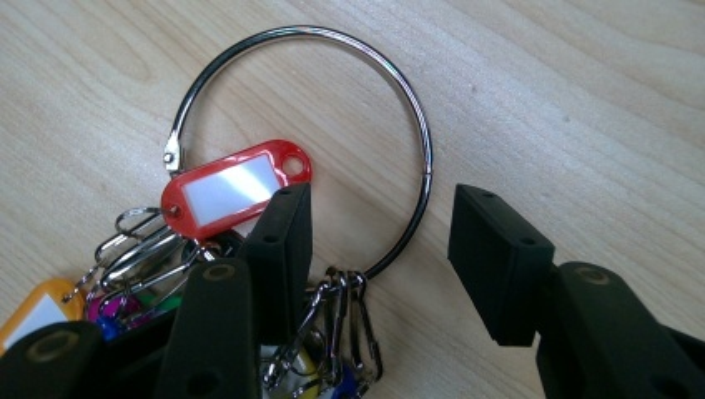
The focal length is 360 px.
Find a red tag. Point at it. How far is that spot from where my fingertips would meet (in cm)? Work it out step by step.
Where the fingertips would meet: at (380, 227), depth ~ 11.2 cm
Red tag: at (233, 187), depth ~ 11.2 cm
Ahead = object depth - fingertip depth = 11.2 - 11.2 = 0.0 cm
Right of the fingertips ~ -4.6 cm
Down from the fingertips ~ -1.2 cm
Total distance = sqrt(ahead**2 + right**2 + down**2) = sqrt(0.0**2 + (-4.6)**2 + (-1.2)**2) = 4.8 cm
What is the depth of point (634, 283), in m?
0.12
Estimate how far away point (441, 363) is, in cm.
12.5
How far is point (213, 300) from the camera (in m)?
0.06
